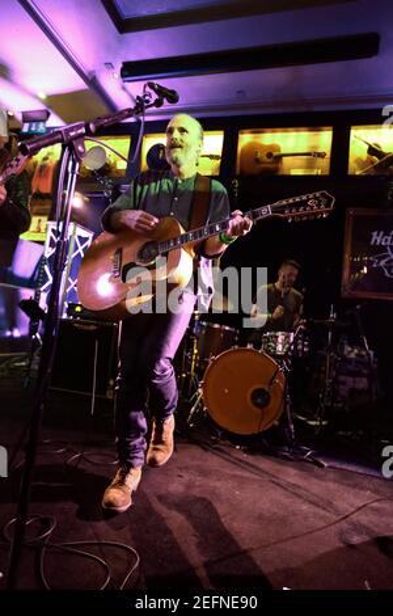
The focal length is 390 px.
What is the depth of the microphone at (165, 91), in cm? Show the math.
Edges: (146, 85), (179, 97)
Actual size across the view ≈ 17.2 cm
Size in the image = √((179 - 146)² + (97 - 85)²) = 35 px
Distance = focal length × actual size / size in the image = 390 × 17.2 / 35 = 191.7 cm
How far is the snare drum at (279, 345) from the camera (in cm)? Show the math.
Edges: (261, 343), (293, 343)
Actual size across the view ≈ 31.3 cm
Size in the image = 293 - 261 = 32 px
Distance = focal length × actual size / size in the image = 390 × 31.3 / 32 = 381.5 cm
